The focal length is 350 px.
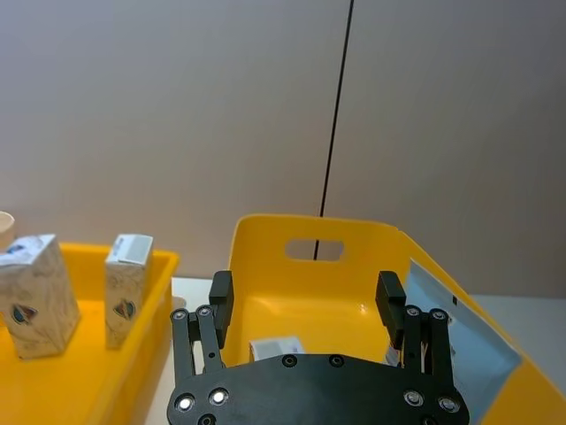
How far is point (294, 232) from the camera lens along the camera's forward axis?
0.432 m

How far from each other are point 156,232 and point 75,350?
172 mm

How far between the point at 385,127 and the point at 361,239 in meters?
0.144

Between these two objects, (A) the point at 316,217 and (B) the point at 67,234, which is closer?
(A) the point at 316,217

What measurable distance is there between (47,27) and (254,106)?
0.784 ft

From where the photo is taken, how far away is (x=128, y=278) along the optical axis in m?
0.316

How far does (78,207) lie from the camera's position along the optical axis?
17.74 inches

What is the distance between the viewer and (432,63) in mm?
411

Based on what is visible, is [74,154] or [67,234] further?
[67,234]

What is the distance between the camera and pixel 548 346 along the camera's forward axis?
1.434 feet

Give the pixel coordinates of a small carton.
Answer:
(276, 348)

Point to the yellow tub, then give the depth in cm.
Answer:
[266,234], 42.7 cm

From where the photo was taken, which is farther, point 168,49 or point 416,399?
point 168,49

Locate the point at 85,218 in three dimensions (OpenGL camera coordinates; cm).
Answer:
(-26.3, -0.7, -45.6)

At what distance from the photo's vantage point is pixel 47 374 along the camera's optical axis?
310mm

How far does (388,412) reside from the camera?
4.00 inches

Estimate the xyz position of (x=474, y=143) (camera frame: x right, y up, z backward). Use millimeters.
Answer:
(246, 89, -447)

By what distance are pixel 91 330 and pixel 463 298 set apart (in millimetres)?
368

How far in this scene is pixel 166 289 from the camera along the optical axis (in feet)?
1.140
